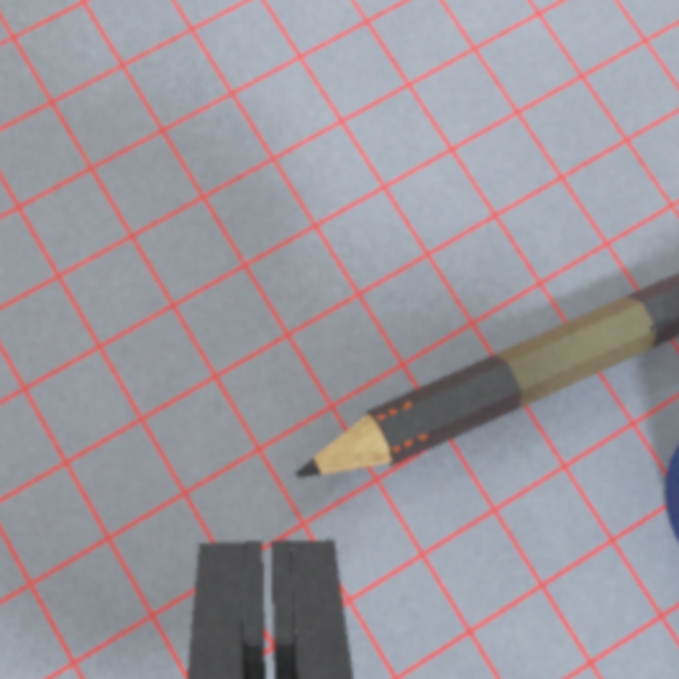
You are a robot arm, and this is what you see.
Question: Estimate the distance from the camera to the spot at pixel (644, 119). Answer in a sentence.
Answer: The distance from the camera to the spot at pixel (644, 119) is 199 millimetres.

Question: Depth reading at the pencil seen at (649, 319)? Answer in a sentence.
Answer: In camera coordinates, the pencil seen at (649, 319) has a depth of 181 millimetres.

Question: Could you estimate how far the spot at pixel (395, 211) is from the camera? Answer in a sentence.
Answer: Along the camera's viewing axis, the spot at pixel (395, 211) is 189 millimetres out.

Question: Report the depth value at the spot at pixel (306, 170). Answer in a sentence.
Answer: Looking through the camera, the spot at pixel (306, 170) is about 189 millimetres away.

